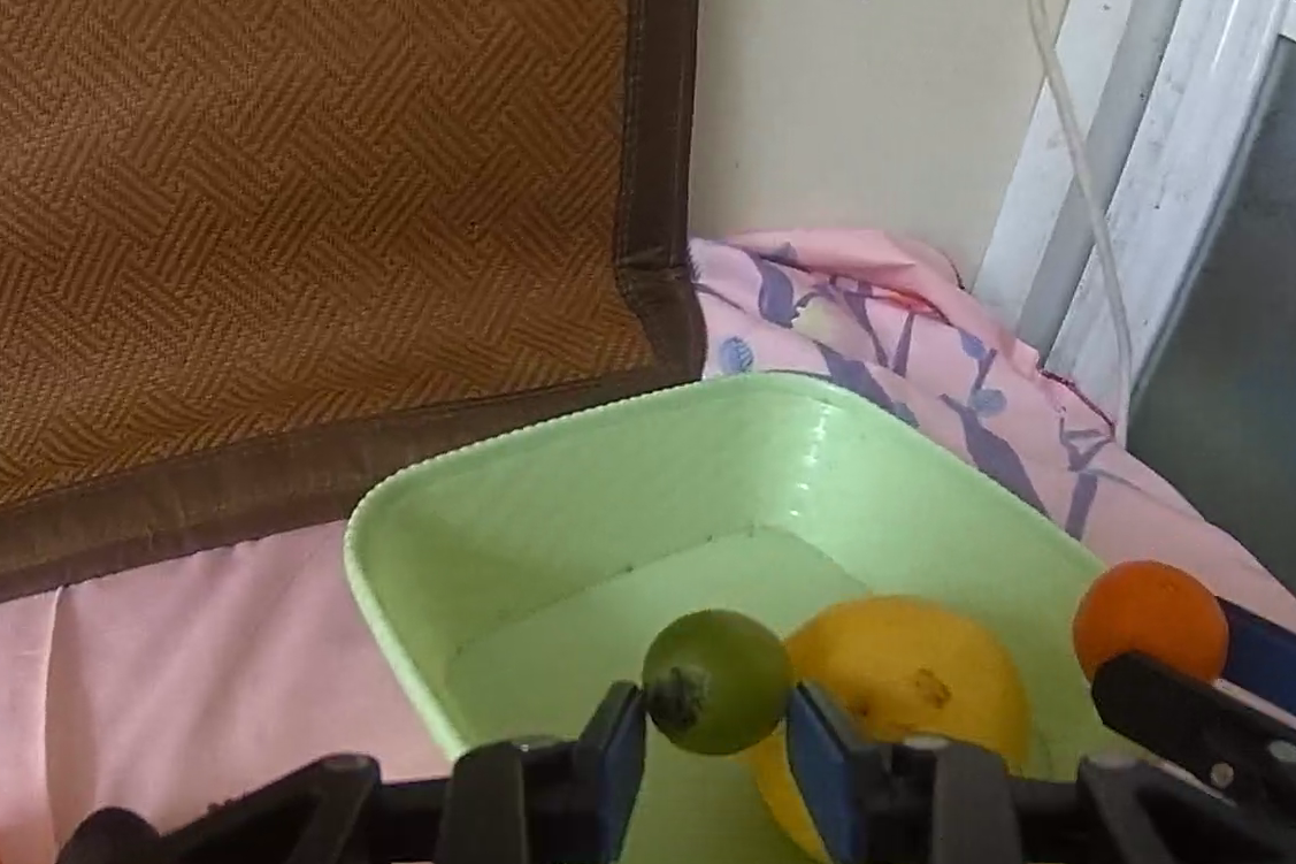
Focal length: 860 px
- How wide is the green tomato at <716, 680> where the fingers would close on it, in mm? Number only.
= 27
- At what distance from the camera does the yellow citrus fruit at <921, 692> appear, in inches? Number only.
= 6.7
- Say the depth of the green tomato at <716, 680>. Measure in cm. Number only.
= 14.5
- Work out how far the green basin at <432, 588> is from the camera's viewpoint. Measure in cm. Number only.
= 21.8
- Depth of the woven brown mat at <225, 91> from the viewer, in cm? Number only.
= 23.5
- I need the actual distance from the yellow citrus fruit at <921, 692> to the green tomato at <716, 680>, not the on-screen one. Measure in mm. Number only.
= 48
